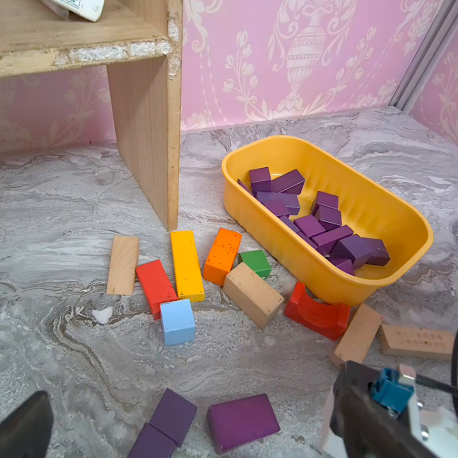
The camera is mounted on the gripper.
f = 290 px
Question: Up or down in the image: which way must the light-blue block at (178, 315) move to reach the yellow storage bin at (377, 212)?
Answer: up

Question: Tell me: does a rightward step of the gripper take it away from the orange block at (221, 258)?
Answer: no

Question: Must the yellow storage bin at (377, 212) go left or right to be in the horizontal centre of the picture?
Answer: left

